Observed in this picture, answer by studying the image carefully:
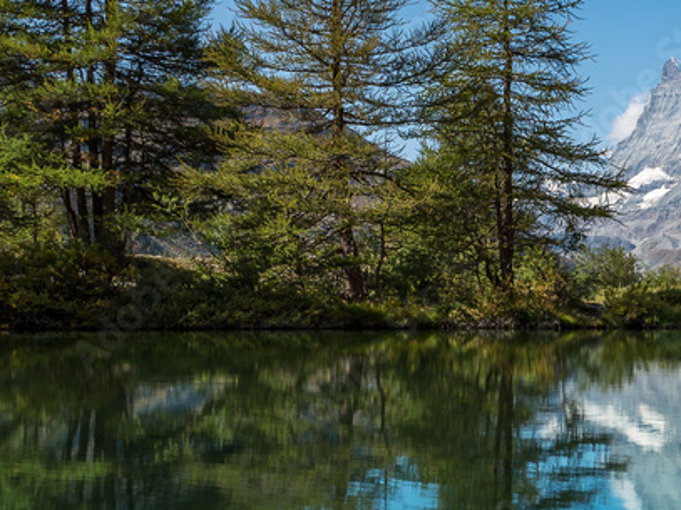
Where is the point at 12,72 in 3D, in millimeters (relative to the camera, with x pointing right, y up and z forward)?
(-8761, 4930, 27166)

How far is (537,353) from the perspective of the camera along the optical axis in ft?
58.8

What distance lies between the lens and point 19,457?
7559 millimetres

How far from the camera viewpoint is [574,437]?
818cm

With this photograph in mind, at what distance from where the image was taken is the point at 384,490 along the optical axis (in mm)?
6084

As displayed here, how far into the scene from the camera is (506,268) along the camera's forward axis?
26439mm

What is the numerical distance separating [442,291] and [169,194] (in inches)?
328

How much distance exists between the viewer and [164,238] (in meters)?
26.3

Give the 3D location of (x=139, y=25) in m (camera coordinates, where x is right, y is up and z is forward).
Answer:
(-5.29, 6.29, 26.53)

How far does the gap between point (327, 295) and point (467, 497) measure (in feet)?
64.2

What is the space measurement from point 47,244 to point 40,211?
419cm

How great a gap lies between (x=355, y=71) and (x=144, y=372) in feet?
49.6

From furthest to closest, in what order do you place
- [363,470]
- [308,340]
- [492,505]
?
[308,340], [363,470], [492,505]

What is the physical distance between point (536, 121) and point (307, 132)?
6941mm

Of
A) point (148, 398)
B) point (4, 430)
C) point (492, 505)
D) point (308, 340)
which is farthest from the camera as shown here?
point (308, 340)

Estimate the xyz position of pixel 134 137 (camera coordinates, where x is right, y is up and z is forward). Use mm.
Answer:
(-5958, 3444, 28602)

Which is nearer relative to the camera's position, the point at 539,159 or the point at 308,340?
the point at 308,340

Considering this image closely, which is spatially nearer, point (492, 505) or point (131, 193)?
point (492, 505)

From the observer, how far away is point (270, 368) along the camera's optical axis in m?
14.5

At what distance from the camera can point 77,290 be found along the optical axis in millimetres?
24081

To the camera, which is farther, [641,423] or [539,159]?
[539,159]

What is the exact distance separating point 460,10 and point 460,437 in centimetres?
2059

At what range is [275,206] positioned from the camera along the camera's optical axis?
2634cm
